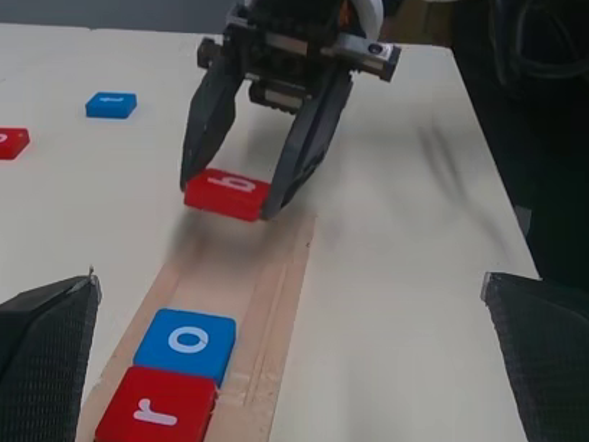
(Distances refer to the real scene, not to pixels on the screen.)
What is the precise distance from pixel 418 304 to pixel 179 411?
11.8 centimetres

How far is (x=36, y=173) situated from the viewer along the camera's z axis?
339 millimetres

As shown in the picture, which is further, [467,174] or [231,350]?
[467,174]

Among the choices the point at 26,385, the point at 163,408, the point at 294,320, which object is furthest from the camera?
the point at 294,320

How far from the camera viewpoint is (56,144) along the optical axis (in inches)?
14.78

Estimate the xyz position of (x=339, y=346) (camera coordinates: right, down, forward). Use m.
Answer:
(0.018, 0.048, 0.227)

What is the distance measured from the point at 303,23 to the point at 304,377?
14.9cm

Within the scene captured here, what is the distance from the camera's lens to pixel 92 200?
0.311m

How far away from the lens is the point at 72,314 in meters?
0.088

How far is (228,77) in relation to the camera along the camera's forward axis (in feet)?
0.885

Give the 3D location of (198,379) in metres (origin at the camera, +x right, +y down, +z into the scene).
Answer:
(-0.031, 0.052, 0.189)

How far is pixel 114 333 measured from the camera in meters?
0.221

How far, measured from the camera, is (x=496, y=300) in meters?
0.102

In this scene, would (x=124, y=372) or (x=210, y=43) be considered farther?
(x=210, y=43)

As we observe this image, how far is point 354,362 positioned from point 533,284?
132 millimetres

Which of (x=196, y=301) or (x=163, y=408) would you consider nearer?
(x=163, y=408)

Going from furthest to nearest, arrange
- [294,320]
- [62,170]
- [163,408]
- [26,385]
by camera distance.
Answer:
[62,170] > [294,320] > [163,408] > [26,385]

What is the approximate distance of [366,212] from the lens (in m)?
0.318

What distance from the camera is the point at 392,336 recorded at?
0.766ft

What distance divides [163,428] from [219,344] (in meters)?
0.040

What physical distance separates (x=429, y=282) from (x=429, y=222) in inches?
2.15

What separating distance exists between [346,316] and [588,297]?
0.538 ft

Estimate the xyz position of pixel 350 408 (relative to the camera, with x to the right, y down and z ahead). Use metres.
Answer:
(0.020, 0.064, 0.199)
